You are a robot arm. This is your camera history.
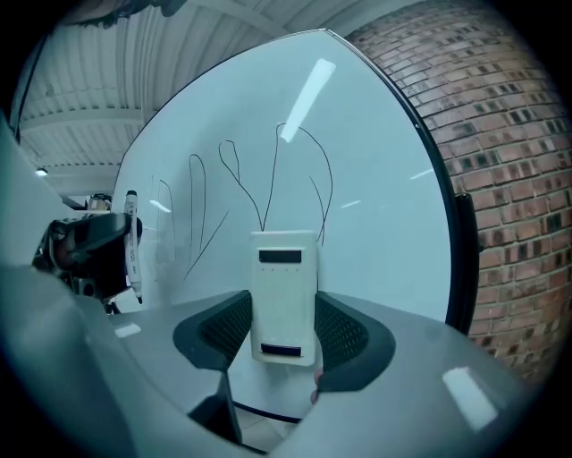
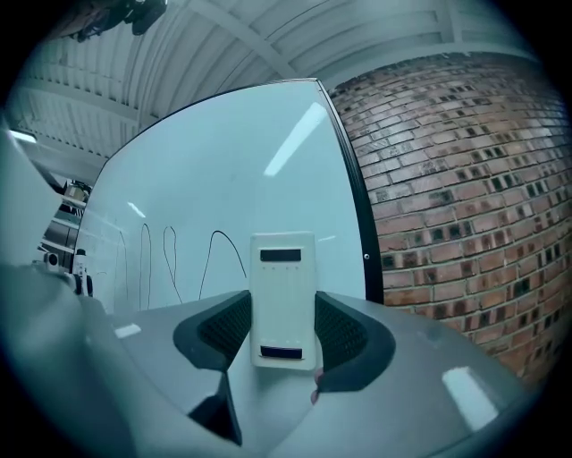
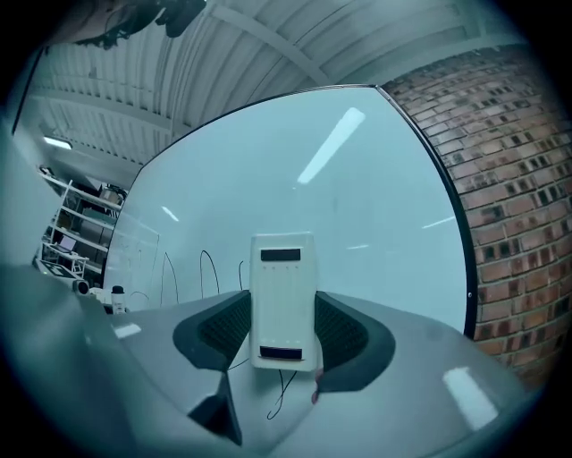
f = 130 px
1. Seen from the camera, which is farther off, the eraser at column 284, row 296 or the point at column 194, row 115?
point at column 194, row 115
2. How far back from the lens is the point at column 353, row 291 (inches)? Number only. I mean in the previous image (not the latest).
4.7
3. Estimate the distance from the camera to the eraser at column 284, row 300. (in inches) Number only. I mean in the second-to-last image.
3.6
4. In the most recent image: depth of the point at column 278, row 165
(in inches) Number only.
7.3
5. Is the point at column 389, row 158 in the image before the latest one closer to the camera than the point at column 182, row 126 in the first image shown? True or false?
false
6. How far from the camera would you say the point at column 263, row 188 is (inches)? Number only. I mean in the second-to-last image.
6.4
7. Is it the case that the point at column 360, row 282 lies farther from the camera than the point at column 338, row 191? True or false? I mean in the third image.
false
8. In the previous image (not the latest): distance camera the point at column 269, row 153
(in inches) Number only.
7.2
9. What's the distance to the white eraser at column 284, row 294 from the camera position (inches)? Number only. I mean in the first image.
3.7
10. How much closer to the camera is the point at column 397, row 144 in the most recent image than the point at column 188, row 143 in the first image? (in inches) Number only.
1.9
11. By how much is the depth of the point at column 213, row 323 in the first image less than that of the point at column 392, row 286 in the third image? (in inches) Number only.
1.8
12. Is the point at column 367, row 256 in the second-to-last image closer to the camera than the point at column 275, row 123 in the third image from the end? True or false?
true
